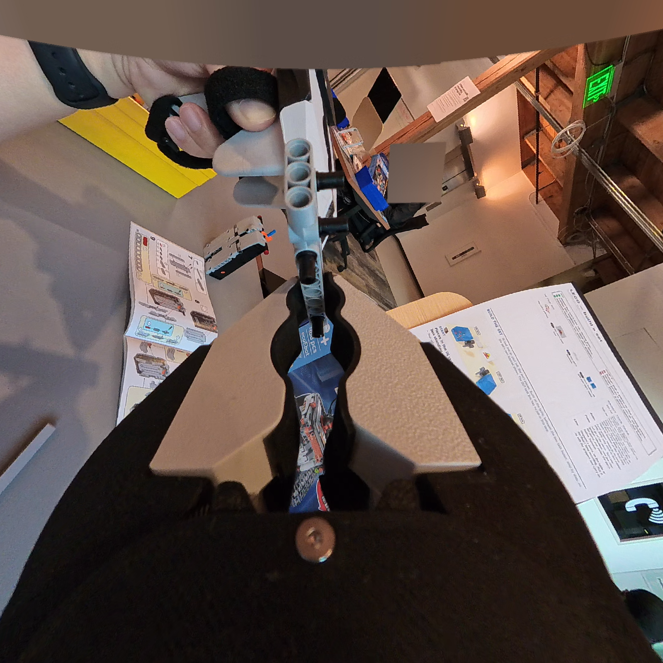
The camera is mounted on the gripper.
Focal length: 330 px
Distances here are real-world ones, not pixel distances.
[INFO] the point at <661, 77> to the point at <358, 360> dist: 5147 mm
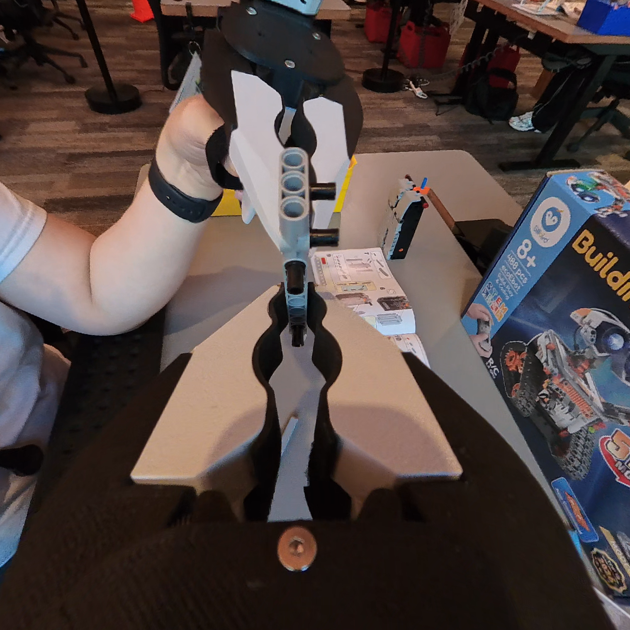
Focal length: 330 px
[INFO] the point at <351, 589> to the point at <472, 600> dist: 16 mm
